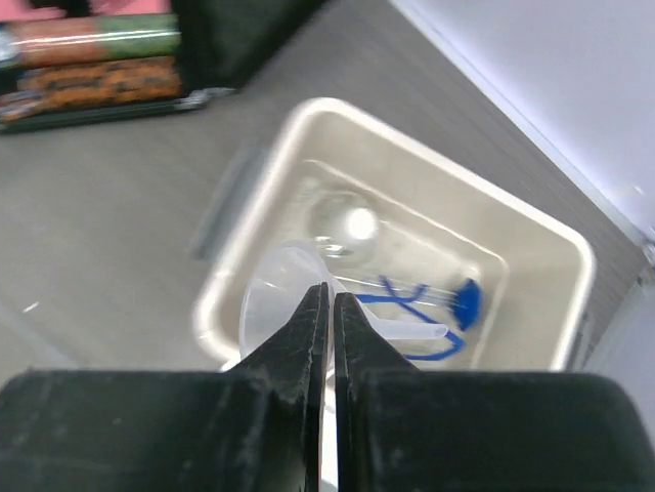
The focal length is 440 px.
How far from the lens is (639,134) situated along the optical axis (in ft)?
1.57

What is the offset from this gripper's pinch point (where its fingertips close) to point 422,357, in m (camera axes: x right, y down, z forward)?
(0.101, 0.102, 0.324)

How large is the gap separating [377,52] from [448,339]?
0.34m

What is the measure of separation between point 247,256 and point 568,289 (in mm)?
278

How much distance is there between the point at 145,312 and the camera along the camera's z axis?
0.43 m

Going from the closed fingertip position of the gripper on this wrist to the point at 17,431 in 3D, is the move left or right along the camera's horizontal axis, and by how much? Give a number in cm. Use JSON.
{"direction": "left", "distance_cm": 2.3}

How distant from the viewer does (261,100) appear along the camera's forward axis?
1.586 feet

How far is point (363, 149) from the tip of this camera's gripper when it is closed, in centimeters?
25.7

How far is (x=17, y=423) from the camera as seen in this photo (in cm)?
3.2

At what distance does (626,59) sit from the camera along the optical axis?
424mm

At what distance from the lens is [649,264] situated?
58.4 cm

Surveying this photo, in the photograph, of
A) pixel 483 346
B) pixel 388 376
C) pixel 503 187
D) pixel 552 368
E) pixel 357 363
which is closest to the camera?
pixel 388 376

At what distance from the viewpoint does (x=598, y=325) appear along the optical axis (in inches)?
21.68

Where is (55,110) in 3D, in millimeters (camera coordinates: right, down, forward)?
(-249, -124, 410)

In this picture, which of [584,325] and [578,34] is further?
[584,325]

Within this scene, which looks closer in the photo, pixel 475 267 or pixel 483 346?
pixel 483 346

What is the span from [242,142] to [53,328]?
0.26 metres

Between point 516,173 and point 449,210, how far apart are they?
174mm

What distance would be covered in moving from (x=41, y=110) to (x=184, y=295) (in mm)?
212

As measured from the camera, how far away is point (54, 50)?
40.7 cm

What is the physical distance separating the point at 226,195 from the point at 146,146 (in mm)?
93

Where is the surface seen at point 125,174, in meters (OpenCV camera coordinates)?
(-0.201, -0.071, 0.446)

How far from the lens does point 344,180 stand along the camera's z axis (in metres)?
0.46

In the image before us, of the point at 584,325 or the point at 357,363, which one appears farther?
the point at 584,325

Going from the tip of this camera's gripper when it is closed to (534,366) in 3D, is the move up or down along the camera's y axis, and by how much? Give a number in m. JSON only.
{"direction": "down", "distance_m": 0.088}

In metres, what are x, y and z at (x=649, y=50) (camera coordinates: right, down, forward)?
(0.303, -0.183, 0.404)

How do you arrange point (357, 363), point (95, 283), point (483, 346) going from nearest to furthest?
point (357, 363), point (95, 283), point (483, 346)
